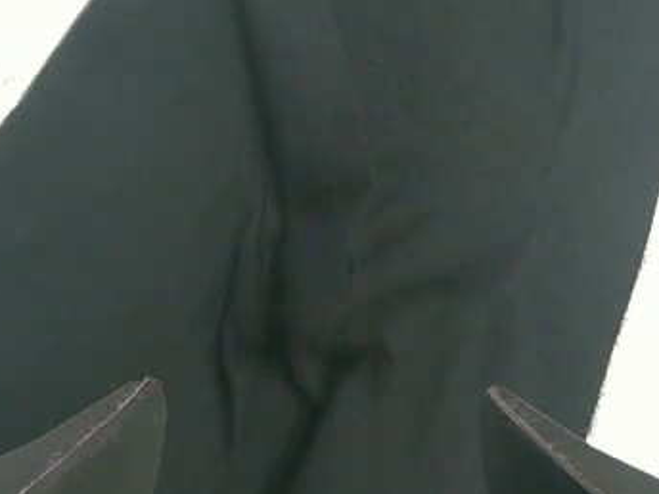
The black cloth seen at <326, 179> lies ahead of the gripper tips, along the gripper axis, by 0.128 m.
